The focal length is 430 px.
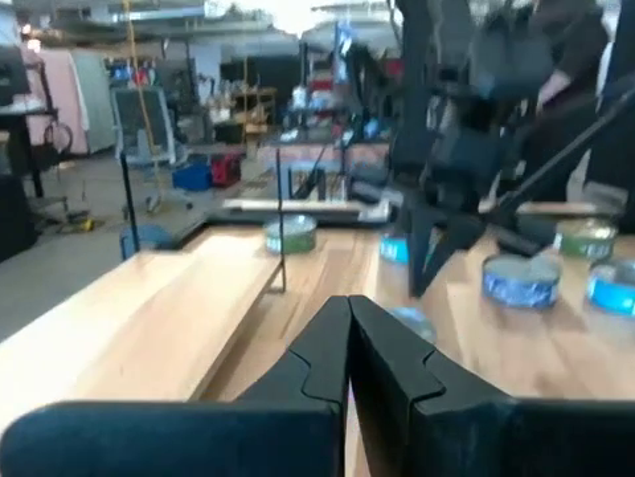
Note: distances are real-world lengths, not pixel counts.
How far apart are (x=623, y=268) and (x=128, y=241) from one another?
2.229 ft

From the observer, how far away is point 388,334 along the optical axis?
82mm

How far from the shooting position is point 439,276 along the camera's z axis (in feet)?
1.876

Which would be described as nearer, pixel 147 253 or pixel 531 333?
pixel 531 333

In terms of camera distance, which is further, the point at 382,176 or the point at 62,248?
the point at 62,248

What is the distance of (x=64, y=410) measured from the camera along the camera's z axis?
34 mm

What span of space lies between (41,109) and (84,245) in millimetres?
1414

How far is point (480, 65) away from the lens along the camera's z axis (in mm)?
331

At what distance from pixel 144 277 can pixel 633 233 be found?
72.9 cm

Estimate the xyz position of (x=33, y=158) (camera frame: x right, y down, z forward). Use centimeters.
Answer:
(-249.6, -70.3, 371.8)

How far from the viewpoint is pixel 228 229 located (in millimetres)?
784

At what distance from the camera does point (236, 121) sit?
13.791ft

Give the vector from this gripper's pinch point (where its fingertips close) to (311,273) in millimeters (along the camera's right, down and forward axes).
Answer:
(-17, 28, 482)

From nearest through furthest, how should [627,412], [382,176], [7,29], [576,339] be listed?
[627,412] < [382,176] < [576,339] < [7,29]

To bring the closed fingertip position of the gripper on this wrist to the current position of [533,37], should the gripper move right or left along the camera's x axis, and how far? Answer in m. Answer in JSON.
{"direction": "right", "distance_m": 0.160}

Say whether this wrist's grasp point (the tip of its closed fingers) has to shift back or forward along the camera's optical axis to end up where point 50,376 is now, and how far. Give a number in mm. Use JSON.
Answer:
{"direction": "forward", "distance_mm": 213}

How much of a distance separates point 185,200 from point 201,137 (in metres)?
0.722

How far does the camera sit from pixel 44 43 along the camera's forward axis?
418.2 cm

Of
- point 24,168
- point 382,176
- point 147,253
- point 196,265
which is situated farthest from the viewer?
point 24,168

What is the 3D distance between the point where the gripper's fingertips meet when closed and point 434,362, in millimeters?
41

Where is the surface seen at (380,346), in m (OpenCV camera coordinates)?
(0.011, 0.019, 0.077)

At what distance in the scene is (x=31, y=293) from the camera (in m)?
2.518

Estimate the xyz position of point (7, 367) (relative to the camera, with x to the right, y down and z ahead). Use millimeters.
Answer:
(-247, 103, 334)

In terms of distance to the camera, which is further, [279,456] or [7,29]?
[7,29]

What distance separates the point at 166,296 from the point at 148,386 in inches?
5.86

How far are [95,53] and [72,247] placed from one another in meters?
2.055

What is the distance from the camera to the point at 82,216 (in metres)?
3.707
